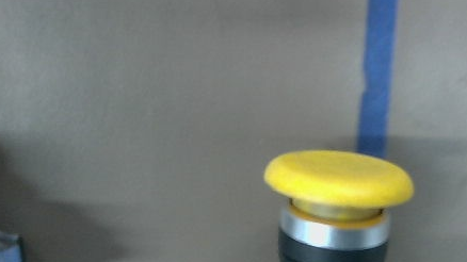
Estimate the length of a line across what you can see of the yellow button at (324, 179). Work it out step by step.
Physical span ≈ 4.3 cm
Endpoints: (267, 182), (409, 177)
Apparent span = √((409 − 267)² + (182 − 177)²) = 142 px
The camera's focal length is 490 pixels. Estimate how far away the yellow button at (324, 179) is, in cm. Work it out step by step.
Depth = focal length × physical span / apparent span = 490 × 4.3 / 142 = 14.8 cm
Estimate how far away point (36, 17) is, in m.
0.180
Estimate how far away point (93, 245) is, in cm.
19.3
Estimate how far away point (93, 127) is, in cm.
18.7
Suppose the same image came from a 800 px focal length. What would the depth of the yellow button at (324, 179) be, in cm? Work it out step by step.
Depth = focal length × physical span / apparent span = 800 × 4.3 / 142 = 24.2 cm
